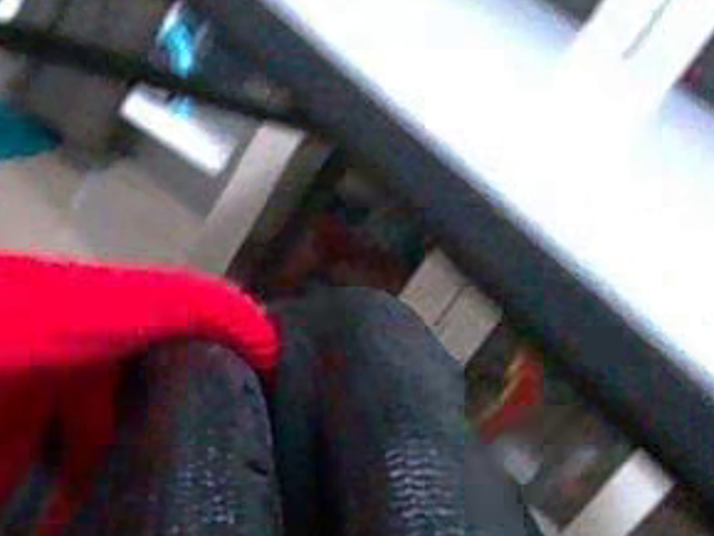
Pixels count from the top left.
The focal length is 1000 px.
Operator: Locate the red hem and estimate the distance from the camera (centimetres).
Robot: [67, 334], 7.4 centimetres
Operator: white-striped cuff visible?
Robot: Nope
